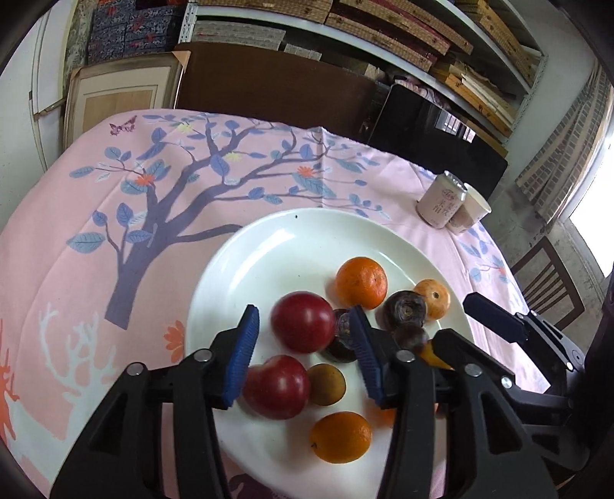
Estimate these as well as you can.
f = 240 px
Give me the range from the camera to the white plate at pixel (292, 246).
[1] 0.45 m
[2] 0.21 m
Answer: [2] 0.21 m
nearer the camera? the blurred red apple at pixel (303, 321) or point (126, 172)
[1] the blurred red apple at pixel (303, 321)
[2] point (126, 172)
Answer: [1] the blurred red apple at pixel (303, 321)
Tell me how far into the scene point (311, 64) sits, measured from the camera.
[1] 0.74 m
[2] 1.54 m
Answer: [1] 0.74 m
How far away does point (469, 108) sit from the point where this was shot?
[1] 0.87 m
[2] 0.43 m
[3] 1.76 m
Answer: [1] 0.87 m
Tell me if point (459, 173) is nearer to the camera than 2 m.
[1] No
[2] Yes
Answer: [2] Yes
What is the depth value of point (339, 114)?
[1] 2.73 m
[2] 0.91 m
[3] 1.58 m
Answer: [2] 0.91 m
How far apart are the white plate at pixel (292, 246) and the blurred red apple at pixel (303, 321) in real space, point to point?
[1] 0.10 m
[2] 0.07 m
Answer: [1] 0.10 m
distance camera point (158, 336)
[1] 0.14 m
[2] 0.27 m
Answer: [1] 0.14 m
